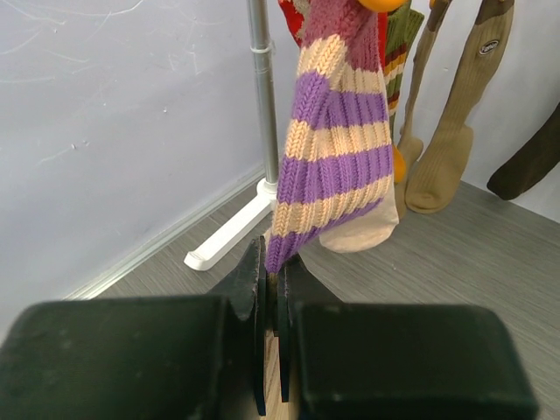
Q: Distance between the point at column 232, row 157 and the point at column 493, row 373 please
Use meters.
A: About 0.636 m.
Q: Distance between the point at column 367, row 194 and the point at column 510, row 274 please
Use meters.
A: About 0.446 m.
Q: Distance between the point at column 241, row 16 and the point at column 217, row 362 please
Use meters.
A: About 0.577 m.
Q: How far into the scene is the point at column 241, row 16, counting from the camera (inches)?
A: Close to 20.5 in.
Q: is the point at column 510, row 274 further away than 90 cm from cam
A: No.
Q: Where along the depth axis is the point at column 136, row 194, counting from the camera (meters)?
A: Looks like 0.535 m.
